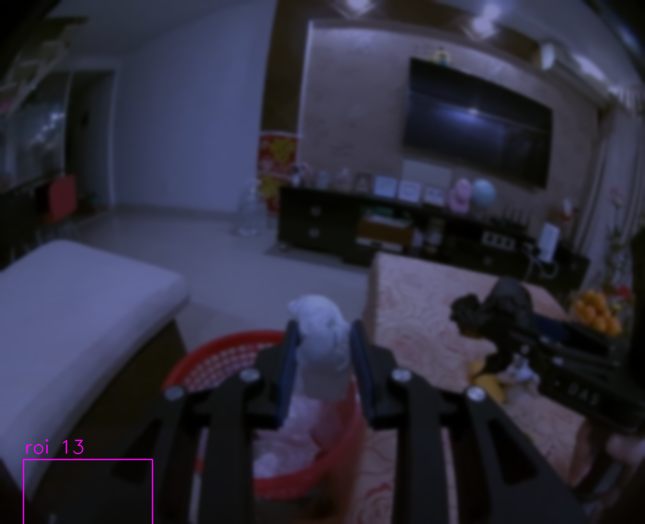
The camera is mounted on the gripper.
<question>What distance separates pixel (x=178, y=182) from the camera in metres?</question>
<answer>2.12 m</answer>
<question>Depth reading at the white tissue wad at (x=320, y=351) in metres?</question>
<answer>0.11 m</answer>
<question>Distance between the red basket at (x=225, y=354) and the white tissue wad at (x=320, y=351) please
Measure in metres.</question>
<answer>0.23 m</answer>
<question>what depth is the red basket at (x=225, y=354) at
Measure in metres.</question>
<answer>0.29 m</answer>
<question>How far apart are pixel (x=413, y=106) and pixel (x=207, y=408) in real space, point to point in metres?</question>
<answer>1.81 m</answer>
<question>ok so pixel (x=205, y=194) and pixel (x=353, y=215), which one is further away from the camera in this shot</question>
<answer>pixel (x=205, y=194)</answer>
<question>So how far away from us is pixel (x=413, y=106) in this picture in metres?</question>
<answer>1.33 m</answer>
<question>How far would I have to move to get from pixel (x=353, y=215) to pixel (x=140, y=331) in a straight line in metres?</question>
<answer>1.30 m</answer>
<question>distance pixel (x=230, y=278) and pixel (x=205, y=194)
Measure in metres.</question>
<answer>1.27 m</answer>
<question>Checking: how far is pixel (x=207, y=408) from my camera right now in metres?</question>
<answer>0.06 m</answer>
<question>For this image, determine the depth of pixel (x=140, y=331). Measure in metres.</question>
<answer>0.35 m</answer>
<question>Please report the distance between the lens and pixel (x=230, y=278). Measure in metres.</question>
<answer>1.29 m</answer>
